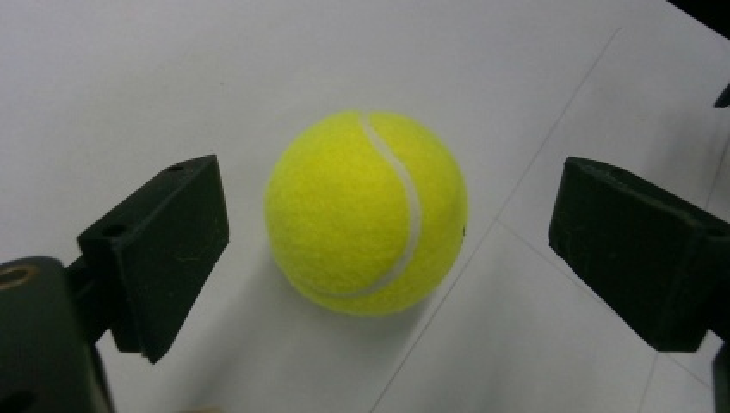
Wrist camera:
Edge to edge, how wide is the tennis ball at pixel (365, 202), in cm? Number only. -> 5.9
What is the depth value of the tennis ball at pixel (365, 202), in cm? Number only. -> 9.4
